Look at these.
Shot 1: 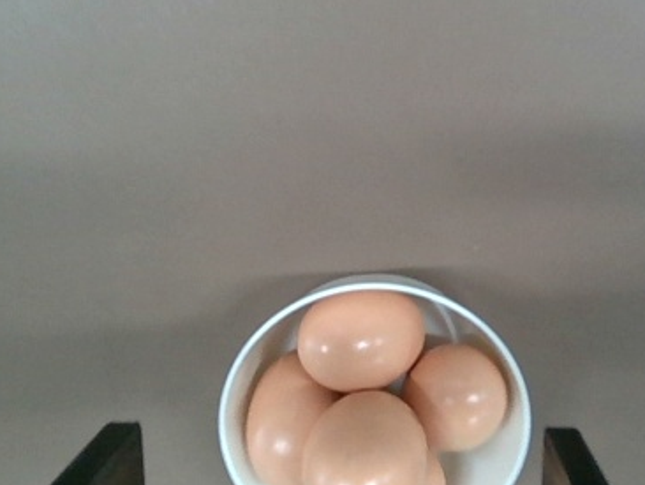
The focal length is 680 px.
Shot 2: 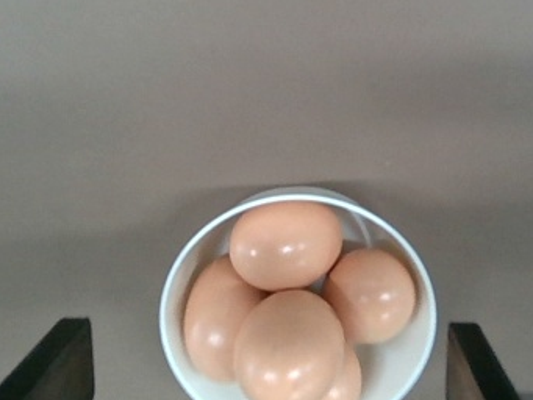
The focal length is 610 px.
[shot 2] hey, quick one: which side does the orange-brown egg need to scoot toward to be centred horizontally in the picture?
left
